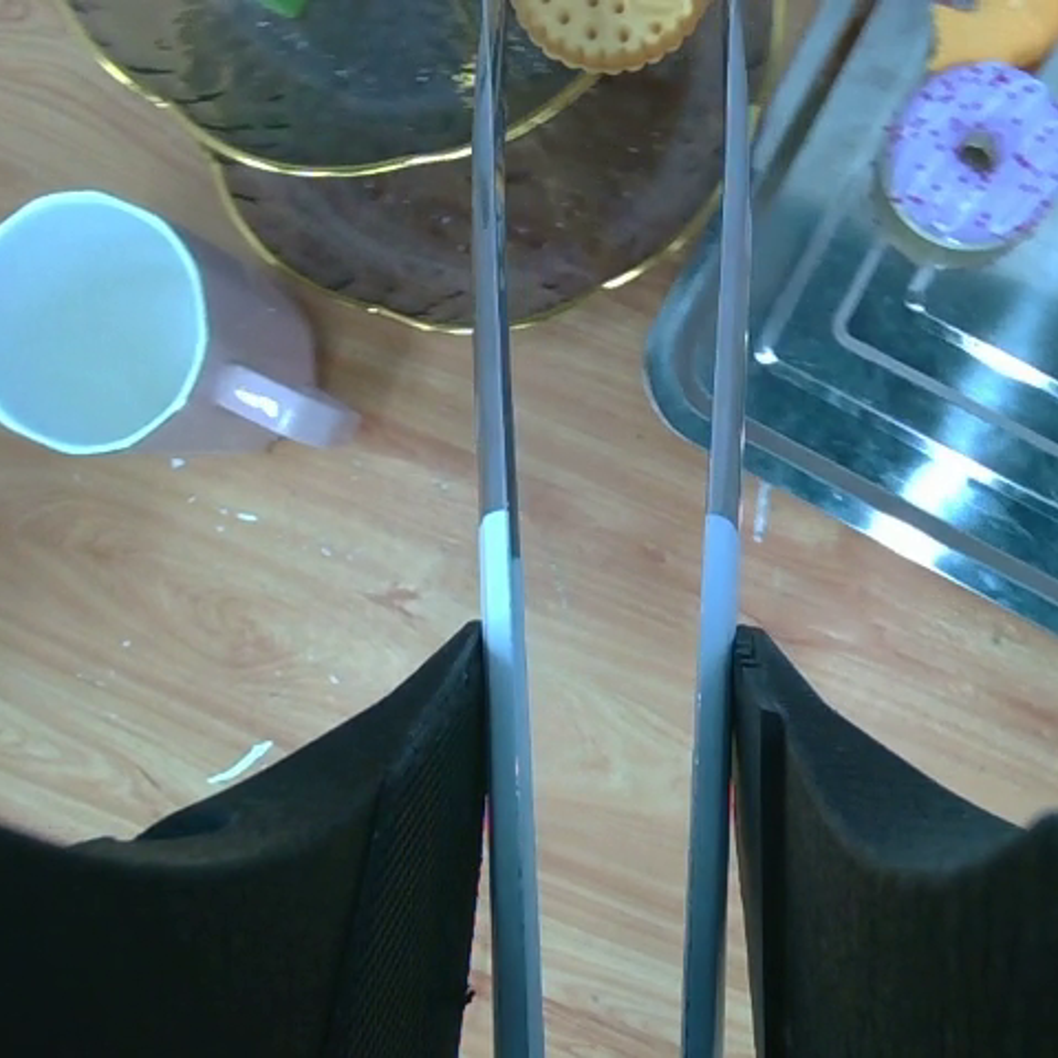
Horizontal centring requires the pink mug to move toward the right.
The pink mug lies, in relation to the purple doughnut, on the left side of it in the image.
